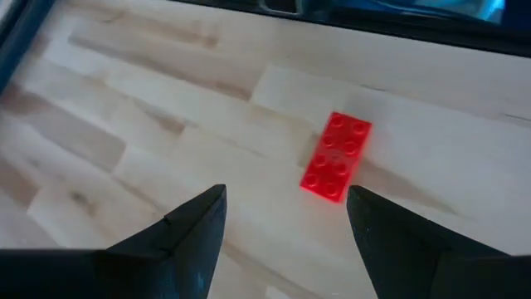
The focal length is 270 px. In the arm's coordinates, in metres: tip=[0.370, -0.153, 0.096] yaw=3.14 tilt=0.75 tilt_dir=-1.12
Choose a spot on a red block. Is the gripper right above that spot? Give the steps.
Red block: at (336, 157)
Spot straight below the gripper: (334, 217)
Gap right in the picture: about 0.007 m
Gap up in the picture: about 0.041 m
Picture right, in the arm's axes = (cos(yaw), sin(yaw)) = (cos(3.14), sin(3.14)) = (-1.000, 0.002)
Picture up, in the arm's axes = (-sin(yaw), cos(yaw)) = (-0.002, -1.000)
Move = gap right * picture right + gap up * picture up = 0.007 * (-1.000, 0.002) + 0.041 * (-0.002, -1.000) = (-0.007, -0.041) m
New position = tip + move = (0.370, -0.153) + (-0.007, -0.041) = (0.363, -0.194) m
Length of the move = sqrt((-0.007)^2 + (-0.041)^2) = 0.042 m
Lined up (within 0.02 m)? 0.042 >= 0.02, so no
